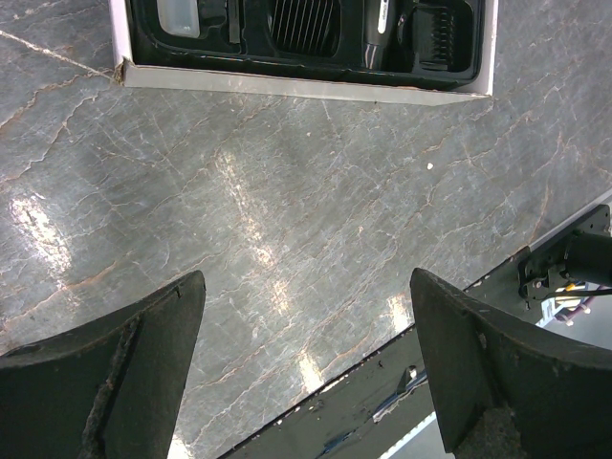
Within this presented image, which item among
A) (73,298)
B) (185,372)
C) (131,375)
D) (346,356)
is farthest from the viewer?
(346,356)

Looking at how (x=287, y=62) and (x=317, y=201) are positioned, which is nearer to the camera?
(x=287, y=62)

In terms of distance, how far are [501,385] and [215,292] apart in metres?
0.23

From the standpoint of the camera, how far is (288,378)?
32.6 cm

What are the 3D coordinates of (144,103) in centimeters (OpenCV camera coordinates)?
(-10.7, -8.2, 23.9)

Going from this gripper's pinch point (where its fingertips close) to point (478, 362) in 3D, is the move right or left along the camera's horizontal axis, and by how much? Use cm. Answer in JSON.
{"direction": "right", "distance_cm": 4.2}

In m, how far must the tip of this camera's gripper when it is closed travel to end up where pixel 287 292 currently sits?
0.17

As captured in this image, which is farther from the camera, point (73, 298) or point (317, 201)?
point (317, 201)

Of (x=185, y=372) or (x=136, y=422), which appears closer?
(x=136, y=422)

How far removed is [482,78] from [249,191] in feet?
0.68

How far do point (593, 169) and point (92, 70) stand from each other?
23.42 inches

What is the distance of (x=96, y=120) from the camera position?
0.23m

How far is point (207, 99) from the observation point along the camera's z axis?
0.843ft

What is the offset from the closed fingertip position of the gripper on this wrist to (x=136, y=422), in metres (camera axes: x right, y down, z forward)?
(-0.041, 0.028, -0.059)

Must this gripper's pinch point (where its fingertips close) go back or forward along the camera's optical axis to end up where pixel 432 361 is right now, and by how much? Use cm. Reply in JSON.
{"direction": "back", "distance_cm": 2.8}

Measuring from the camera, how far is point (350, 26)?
24.1 centimetres

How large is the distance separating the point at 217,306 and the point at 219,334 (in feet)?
0.07

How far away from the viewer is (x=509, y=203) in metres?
0.43

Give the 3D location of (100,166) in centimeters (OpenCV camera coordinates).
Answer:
(-13.2, -4.0, 23.3)

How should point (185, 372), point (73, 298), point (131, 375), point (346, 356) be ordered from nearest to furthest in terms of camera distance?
point (131, 375)
point (185, 372)
point (73, 298)
point (346, 356)

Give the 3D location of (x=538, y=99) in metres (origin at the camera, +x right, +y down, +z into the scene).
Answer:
(0.264, -0.152, 0.430)

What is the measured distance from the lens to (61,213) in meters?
0.23

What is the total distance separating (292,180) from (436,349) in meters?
0.20

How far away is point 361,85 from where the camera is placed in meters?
0.25

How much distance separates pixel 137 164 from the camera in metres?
0.24

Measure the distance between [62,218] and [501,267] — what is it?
0.44 meters

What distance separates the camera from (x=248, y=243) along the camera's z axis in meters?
0.29
